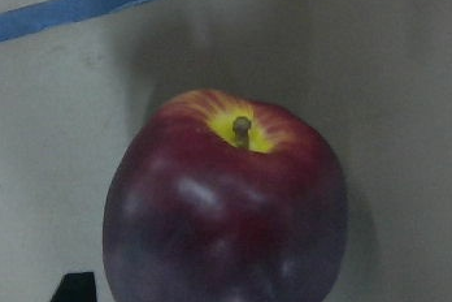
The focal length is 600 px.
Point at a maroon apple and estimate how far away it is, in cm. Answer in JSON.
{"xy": [224, 232], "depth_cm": 16.6}
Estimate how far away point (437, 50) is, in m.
0.224
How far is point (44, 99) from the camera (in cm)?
22.5
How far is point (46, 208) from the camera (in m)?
0.235
